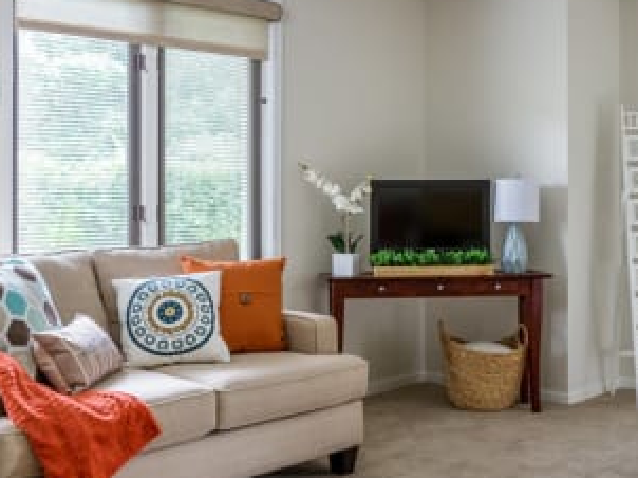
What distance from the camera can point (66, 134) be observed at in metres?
4.30

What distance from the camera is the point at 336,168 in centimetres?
555

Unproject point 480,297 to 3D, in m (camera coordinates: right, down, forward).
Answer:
(0.92, 0.33, 5.55)

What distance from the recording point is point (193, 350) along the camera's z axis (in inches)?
150

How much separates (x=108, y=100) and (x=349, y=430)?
6.14ft

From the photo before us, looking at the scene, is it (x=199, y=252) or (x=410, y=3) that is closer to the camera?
(x=199, y=252)

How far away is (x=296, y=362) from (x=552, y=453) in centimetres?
136

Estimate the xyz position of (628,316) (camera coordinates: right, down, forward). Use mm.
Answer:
(1859, 464, 5852)

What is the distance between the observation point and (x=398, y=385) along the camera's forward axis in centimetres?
595

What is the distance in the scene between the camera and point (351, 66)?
5628mm

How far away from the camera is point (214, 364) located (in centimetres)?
383

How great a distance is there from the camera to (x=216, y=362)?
386 cm

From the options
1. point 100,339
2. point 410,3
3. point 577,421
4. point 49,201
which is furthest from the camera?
point 410,3

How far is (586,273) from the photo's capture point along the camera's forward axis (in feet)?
18.5

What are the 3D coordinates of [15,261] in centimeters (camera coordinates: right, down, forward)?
(-117, 9, 366)

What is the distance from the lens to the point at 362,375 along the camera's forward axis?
4069mm

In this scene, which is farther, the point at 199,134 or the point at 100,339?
the point at 199,134

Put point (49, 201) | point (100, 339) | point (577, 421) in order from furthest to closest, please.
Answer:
point (577, 421) > point (49, 201) > point (100, 339)

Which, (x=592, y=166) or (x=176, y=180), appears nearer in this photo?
(x=176, y=180)

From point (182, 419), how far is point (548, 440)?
210 centimetres

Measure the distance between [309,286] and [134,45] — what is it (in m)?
1.69

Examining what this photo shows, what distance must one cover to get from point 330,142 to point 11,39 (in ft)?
6.67

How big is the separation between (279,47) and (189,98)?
67 cm
